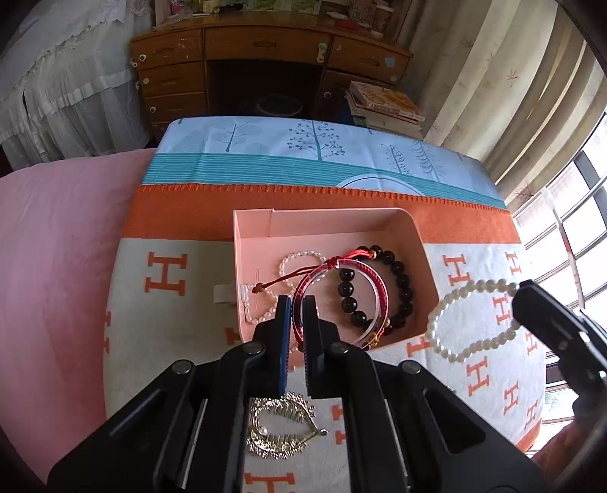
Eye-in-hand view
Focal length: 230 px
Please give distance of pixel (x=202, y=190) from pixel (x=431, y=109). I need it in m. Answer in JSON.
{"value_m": 0.865}
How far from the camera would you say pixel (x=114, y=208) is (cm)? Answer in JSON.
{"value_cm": 36.5}
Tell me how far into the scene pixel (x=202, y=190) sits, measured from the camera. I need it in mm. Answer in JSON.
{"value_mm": 259}
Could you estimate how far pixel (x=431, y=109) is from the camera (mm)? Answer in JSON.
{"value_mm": 679}
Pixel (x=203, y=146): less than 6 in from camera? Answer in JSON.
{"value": false}
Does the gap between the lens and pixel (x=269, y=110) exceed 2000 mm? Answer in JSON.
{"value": false}
